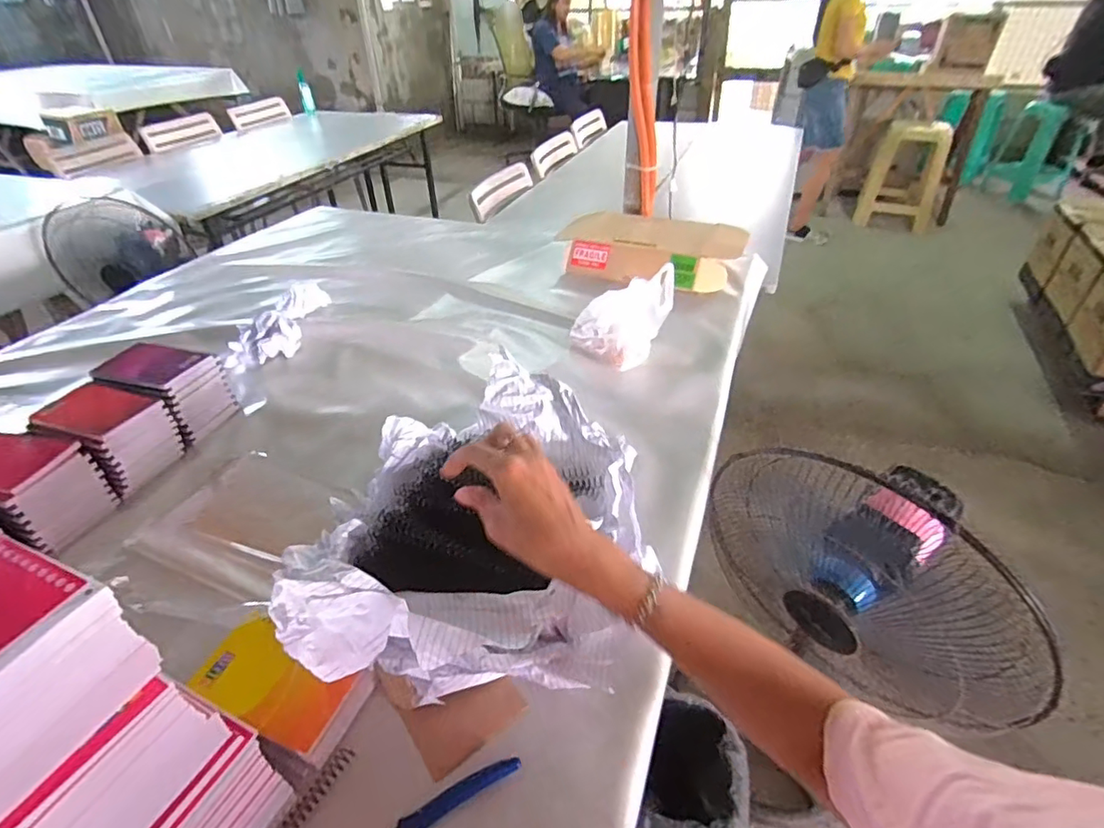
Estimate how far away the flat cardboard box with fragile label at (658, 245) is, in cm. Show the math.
Edges: (557, 234), (743, 254)
Physical size ≈ 38.6 cm
Size in pixels = √((743 - 557)² + (254 - 234)²) = 187 px
Focal length ≈ 550 px
Depth = focal length · physical size / size in pixels = 550 · 38.6 / 187 = 113.5 cm
